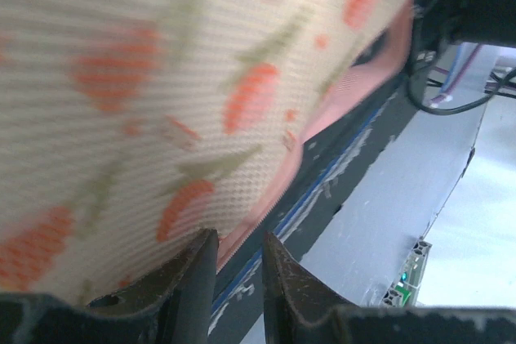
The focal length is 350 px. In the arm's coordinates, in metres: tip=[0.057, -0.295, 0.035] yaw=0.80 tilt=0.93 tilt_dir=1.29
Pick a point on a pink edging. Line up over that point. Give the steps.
Pink edging: pixel (254, 212)
Going straight down, the gripper lands at: (214, 223)
Gap right in the picture ~ 0.027 m
Gap up in the picture ~ -0.007 m (measured parallel to the ground, though from here the point appears above the landing spot)
Picture right, in the arm's axes = (cos(yaw), sin(yaw)) = (cos(0.80), sin(0.80)) = (0.697, 0.717)
Picture up, in the arm's axes = (-sin(yaw), cos(yaw)) = (-0.717, 0.697)
Move = gap right * picture right + gap up * picture up = 0.027 * (0.697, 0.717) + (-0.007) * (-0.717, 0.697) = (0.024, 0.014) m
Target = tip + move = (0.057, -0.295) + (0.024, 0.014) = (0.081, -0.281) m
Distance to move = sqrt(0.024**2 + 0.014**2) = 0.028 m
Lined up before moving (within 0.02 m)? 0.028 >= 0.02, so no
